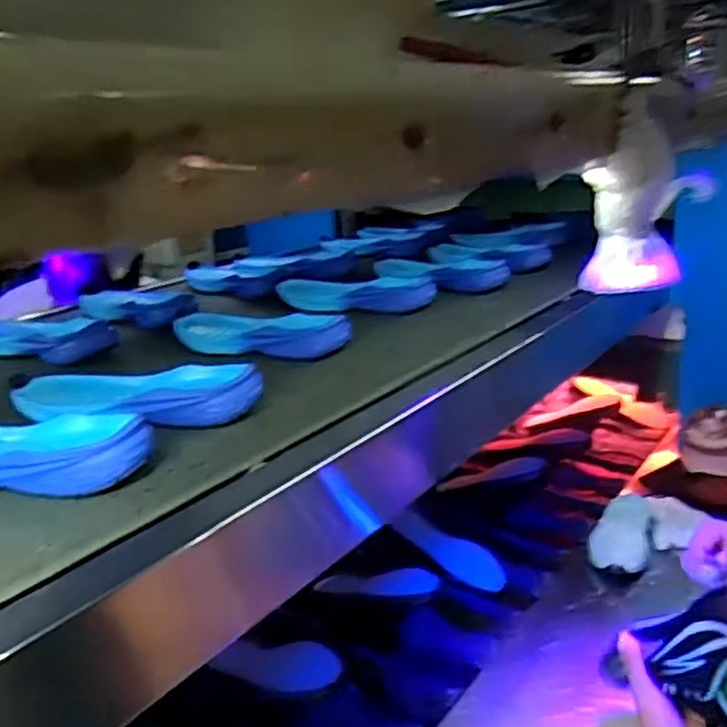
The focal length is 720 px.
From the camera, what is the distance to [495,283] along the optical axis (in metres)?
1.091

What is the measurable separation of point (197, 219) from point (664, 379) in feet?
4.047

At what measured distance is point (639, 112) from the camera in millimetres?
677

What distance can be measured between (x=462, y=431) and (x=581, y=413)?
743 millimetres

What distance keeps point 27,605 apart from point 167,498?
0.142 meters

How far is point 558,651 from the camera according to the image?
900 millimetres

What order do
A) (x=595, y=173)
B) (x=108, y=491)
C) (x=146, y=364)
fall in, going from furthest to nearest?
(x=146, y=364), (x=595, y=173), (x=108, y=491)

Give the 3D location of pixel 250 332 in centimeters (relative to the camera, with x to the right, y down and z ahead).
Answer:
(-13.8, -3.8, 88.1)

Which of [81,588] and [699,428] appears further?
[699,428]

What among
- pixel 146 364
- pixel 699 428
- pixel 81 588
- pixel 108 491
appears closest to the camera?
pixel 81 588

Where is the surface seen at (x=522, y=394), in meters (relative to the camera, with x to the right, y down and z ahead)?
(0.212, 0.042, 0.958)

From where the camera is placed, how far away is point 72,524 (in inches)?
20.21

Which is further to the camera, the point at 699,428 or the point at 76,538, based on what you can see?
the point at 699,428

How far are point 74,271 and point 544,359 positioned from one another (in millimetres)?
803

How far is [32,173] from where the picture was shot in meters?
0.252

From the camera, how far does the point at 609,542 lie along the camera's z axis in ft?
3.491

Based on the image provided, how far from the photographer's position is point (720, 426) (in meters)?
1.184

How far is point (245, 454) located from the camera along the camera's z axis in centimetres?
60.4

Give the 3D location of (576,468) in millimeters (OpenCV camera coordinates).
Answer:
(445, 220, 1503)

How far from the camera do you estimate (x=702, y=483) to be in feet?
4.127

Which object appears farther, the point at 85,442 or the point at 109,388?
the point at 109,388

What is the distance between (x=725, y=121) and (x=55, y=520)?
1.182m

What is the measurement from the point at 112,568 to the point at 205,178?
0.866 ft
